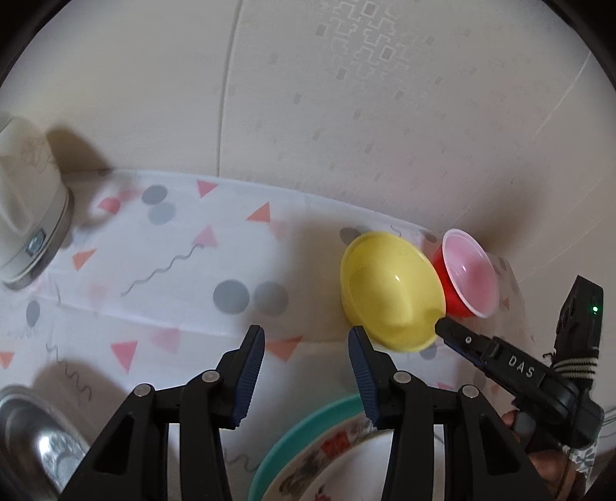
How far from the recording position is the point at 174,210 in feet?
0.700

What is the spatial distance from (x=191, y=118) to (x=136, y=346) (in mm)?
220

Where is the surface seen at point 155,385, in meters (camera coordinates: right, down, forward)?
(-0.114, 0.088, 0.137)

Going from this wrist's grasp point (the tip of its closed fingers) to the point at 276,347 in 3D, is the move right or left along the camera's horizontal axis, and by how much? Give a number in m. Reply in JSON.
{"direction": "left", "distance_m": 0.023}

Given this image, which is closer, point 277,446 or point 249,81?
point 277,446

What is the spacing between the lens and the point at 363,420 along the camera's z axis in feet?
0.452

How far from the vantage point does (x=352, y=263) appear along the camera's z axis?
0.712ft

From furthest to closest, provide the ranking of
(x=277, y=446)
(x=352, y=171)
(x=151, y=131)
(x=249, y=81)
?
(x=352, y=171)
(x=151, y=131)
(x=249, y=81)
(x=277, y=446)

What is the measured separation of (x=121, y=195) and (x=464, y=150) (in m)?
0.419

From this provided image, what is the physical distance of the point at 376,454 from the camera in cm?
13.8

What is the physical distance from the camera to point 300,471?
0.112m

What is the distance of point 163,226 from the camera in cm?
20.1

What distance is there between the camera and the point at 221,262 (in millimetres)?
204

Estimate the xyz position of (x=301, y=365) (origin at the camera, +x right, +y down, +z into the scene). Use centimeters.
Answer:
(-0.4, 7.8, 18.0)

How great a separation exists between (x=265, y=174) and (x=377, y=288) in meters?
0.181

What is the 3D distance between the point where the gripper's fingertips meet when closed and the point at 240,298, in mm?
84

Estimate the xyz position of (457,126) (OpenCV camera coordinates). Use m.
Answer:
(0.176, -0.166, 0.197)

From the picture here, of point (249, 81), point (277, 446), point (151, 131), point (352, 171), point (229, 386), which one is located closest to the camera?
point (229, 386)

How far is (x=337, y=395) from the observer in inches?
6.88

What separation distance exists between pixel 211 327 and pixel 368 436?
0.146 meters

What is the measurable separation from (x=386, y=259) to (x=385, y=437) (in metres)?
0.170

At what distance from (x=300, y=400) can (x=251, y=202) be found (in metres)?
0.202

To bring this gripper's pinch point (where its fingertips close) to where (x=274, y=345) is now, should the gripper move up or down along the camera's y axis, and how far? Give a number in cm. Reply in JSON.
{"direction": "down", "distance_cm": 2.7}

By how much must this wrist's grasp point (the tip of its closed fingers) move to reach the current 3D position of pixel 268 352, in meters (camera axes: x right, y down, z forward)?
(-0.029, 0.031, 0.048)

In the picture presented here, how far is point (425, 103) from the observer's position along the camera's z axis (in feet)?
0.586

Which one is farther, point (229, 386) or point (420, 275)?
point (420, 275)

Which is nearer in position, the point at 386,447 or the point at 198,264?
the point at 386,447
